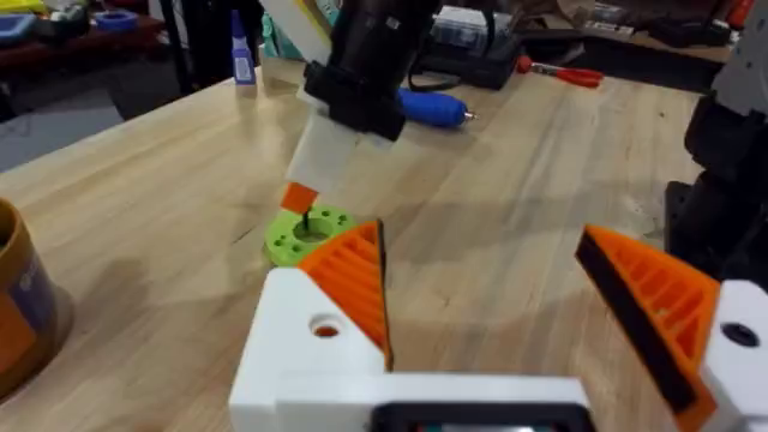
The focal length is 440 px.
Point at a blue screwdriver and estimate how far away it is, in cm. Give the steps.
Location: (438, 109)
Opposite edges: (434, 125), (438, 94)
Size in pixels = √((438 - 434)² + (125 - 94)²) = 31 px
Real size ≈ 4.5 cm
Distance = focal length · real size / size in pixels = 440 · 4.5 / 31 = 63.9 cm
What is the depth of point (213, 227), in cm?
44.9
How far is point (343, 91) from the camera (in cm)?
25.8
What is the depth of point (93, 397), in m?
0.299
